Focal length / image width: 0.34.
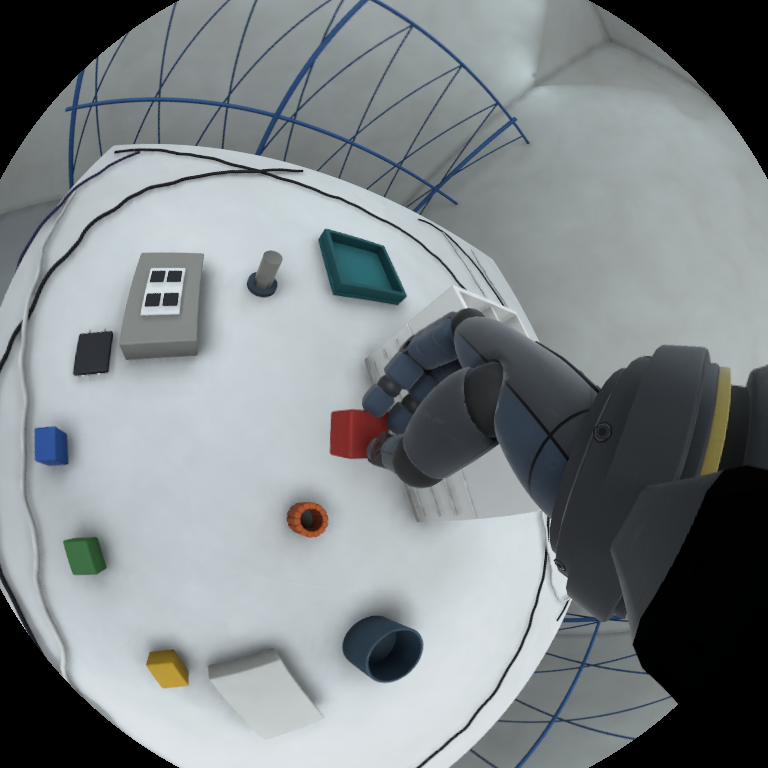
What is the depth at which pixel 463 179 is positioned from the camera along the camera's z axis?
138.7 cm

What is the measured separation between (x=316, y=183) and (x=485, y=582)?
0.866m

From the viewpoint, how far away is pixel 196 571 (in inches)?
5.43

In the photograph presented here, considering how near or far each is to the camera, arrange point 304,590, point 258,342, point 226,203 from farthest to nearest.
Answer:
point 226,203
point 258,342
point 304,590

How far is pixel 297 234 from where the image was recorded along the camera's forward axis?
36.9 cm

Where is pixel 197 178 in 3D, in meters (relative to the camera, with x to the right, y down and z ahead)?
(-0.334, -0.368, 0.280)

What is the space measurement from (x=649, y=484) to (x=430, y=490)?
265mm

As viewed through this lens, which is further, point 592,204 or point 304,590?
point 592,204

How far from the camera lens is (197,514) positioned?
16.2 cm

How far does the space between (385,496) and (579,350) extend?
4.149 feet

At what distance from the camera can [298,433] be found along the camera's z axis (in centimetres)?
25.2

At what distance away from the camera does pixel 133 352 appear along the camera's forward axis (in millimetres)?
160

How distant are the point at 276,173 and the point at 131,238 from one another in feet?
1.198

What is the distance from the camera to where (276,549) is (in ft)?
0.622

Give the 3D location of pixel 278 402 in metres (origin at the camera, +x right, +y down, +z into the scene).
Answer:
(-0.107, 0.019, 0.252)

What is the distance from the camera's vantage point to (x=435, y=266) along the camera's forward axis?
0.625 meters

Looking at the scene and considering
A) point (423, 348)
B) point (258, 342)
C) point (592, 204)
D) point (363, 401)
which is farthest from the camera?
point (592, 204)

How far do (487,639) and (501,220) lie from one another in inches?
71.07

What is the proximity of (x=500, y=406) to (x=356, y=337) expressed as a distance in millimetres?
308

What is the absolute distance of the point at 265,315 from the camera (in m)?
0.280

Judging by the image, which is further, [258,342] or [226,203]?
[226,203]

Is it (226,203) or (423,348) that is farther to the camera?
(226,203)

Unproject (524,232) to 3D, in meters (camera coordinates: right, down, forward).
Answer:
(0.797, -0.860, 1.167)
